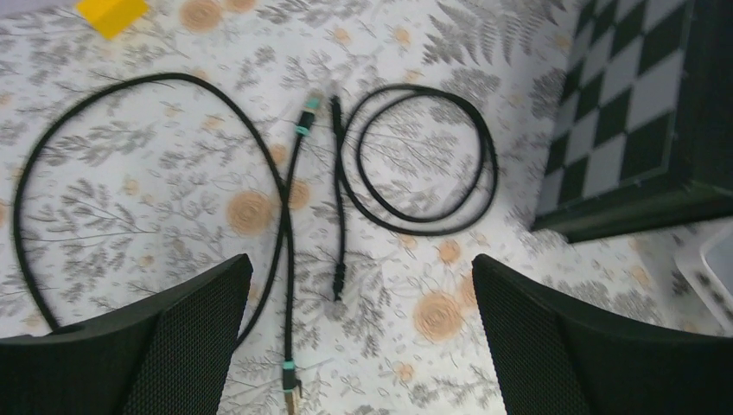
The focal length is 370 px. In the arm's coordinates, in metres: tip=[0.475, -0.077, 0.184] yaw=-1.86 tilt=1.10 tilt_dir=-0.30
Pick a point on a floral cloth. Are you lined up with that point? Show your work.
Floral cloth: at (151, 202)
Going straight down, the gripper lands at: (360, 278)
Offset right in the image: about -0.181 m
Offset up in the image: about 0.062 m
Image right, in the arm's axes = (cos(yaw), sin(yaw)) = (cos(-1.86), sin(-1.86)) = (-0.285, -0.958)
Image up, in the arm's axes = (-sin(yaw), cos(yaw)) = (0.958, -0.285)
Move = offset right * image right + offset up * image up = -0.181 * (-0.285, -0.958) + 0.062 * (0.958, -0.285) = (0.111, 0.156) m
Target = tip + move = (0.475, -0.077) + (0.111, 0.156) = (0.586, 0.079) m
Distance to move = sqrt(0.111^2 + 0.156^2) = 0.191 m
Lined up (within 0.02 m)? 0.191 >= 0.02, so no
